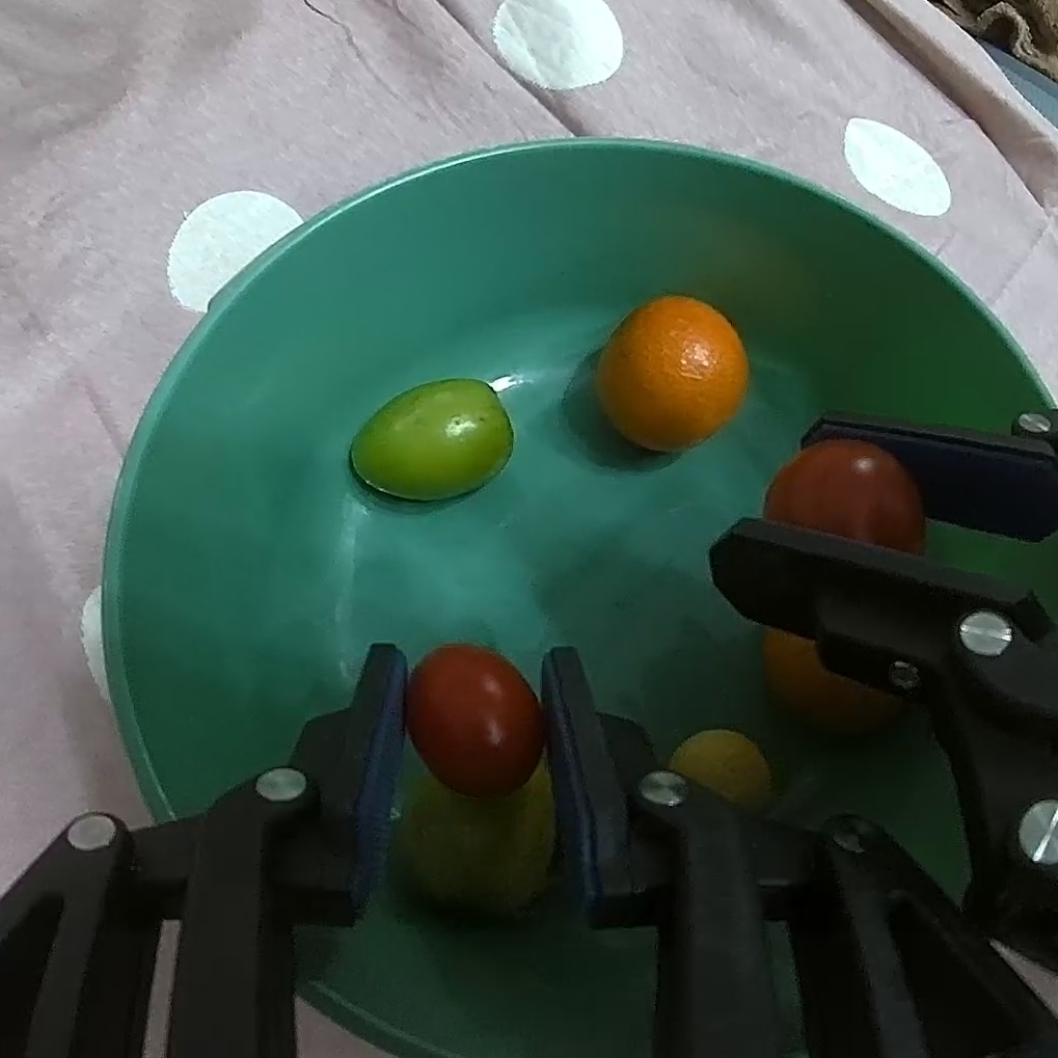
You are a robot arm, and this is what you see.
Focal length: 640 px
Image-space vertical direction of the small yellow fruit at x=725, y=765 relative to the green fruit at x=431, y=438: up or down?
Down
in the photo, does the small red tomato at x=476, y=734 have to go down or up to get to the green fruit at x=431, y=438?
Up
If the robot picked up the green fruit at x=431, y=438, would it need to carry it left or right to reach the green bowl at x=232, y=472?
Left
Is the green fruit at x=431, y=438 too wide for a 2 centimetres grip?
Yes
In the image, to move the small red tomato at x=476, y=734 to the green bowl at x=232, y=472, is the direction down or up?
Up
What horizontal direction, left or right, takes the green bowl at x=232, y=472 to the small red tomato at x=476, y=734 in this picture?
Right
